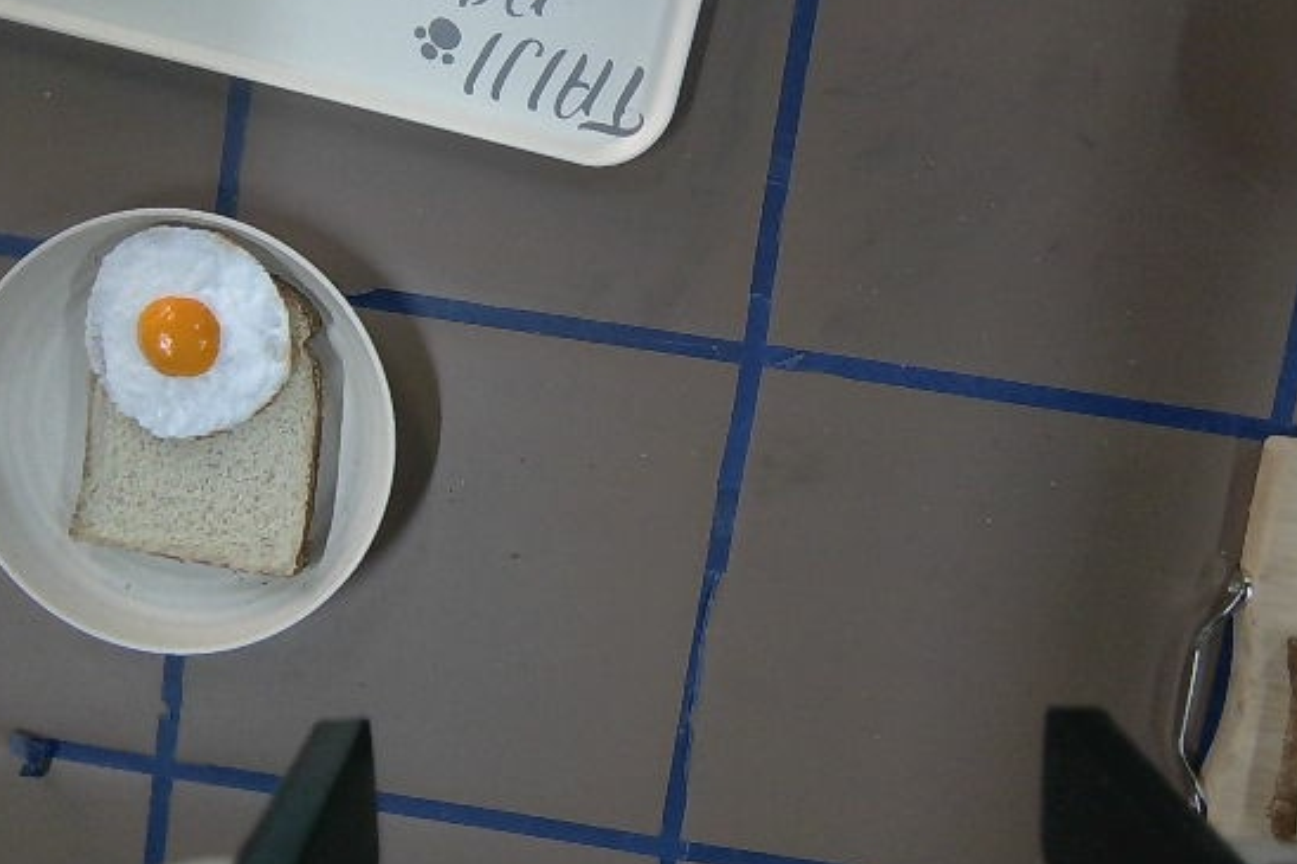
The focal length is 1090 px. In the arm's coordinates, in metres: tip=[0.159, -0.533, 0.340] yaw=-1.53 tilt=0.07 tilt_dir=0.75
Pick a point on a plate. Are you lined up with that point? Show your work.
Plate: at (24, 365)
Spot straight below the gripper: (682, 435)
Gap right in the picture ~ -0.299 m
Gap up in the picture ~ 0.038 m
Picture right, in the arm's axes = (cos(yaw), sin(yaw)) = (cos(-1.53), sin(-1.53)) = (0.041, -0.999)
Picture up, in the arm's axes = (-sin(yaw), cos(yaw)) = (0.999, 0.041)
Move = gap right * picture right + gap up * picture up = -0.299 * (0.041, -0.999) + 0.038 * (0.999, 0.041) = (0.026, 0.300) m
Target = tip + move = (0.159, -0.533) + (0.026, 0.300) = (0.185, -0.233) m
Distance to move = sqrt(0.026**2 + 0.300**2) = 0.301 m
Lined up (within 0.02 m)? 0.301 >= 0.02, so no
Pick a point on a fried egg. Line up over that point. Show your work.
Fried egg: at (185, 323)
Spot straight below the gripper: (682, 435)
Gap right in the picture ~ -0.213 m
Gap up in the picture ~ 0.057 m
Picture right, in the arm's axes = (cos(yaw), sin(yaw)) = (cos(-1.53), sin(-1.53)) = (0.041, -0.999)
Picture up, in the arm's axes = (-sin(yaw), cos(yaw)) = (0.999, 0.041)
Move = gap right * picture right + gap up * picture up = -0.213 * (0.041, -0.999) + 0.057 * (0.999, 0.041) = (0.048, 0.215) m
Target = tip + move = (0.159, -0.533) + (0.048, 0.215) = (0.207, -0.318) m
Distance to move = sqrt(0.048**2 + 0.215**2) = 0.220 m
Lined up already (within 0.02 m)? 0.220 >= 0.02, so no
